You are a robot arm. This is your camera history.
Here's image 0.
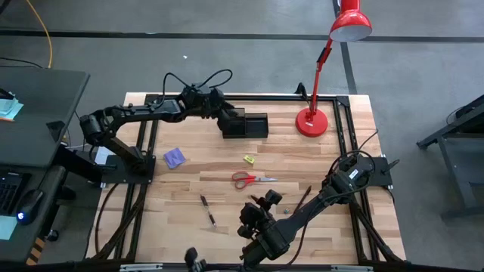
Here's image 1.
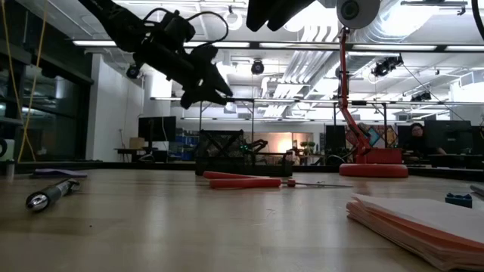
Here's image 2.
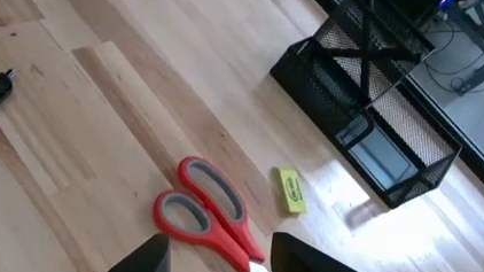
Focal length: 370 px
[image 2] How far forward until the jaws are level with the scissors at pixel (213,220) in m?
0.164 m.
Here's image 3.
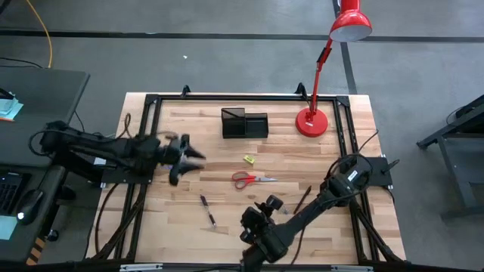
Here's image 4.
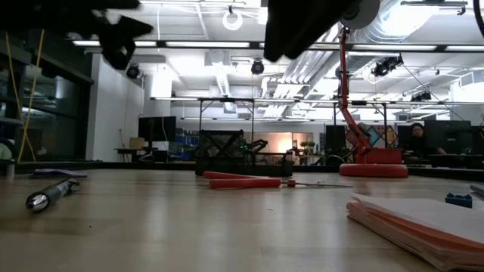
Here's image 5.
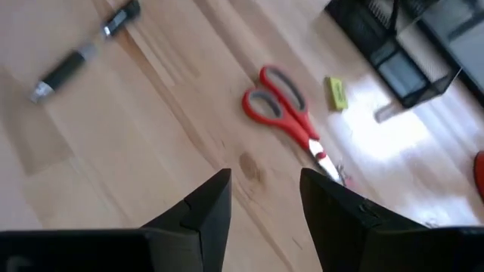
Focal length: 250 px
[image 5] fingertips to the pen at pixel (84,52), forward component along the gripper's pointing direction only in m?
0.128 m.
